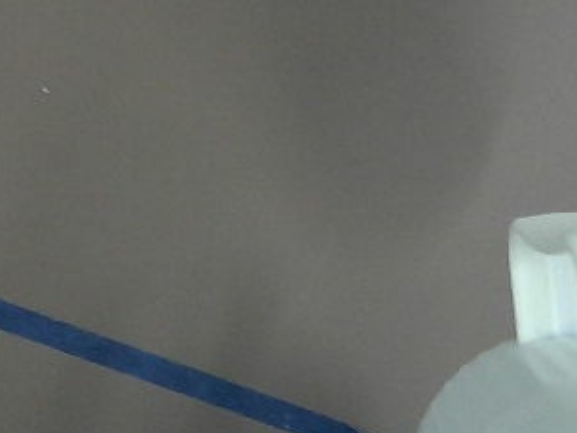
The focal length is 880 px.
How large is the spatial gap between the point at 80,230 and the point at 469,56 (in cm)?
15.2

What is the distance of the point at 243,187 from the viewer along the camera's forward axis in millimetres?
318

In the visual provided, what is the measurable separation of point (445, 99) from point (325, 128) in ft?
0.15

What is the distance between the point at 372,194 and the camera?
320 millimetres

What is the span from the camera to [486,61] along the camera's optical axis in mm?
315

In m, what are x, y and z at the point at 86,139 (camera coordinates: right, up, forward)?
(-0.070, 0.027, 0.314)

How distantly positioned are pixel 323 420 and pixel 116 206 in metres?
0.11

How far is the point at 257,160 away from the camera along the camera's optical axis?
317 mm

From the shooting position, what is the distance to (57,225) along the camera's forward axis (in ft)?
1.04

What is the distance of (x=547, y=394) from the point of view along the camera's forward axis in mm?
196

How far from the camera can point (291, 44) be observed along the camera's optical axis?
1.023 feet

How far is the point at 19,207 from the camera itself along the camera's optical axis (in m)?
0.32

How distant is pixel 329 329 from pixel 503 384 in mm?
116

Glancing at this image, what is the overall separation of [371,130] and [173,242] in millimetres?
81

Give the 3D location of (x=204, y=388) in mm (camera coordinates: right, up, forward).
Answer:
(-30, -61, 327)

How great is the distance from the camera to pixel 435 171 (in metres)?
0.32

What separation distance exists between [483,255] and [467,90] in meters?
0.06

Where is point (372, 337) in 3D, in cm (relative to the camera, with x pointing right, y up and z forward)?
(3.1, -4.4, 32.7)
